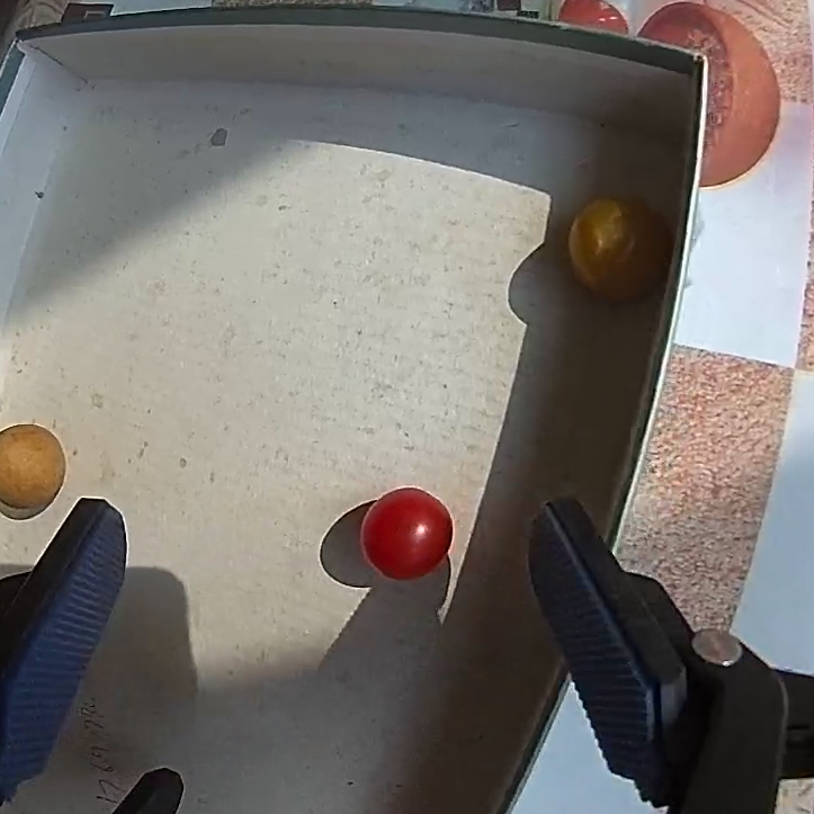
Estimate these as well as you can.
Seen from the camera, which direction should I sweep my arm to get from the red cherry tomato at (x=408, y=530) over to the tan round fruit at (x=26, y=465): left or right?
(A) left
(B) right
A
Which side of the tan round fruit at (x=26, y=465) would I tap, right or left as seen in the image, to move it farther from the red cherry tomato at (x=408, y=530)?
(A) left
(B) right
B
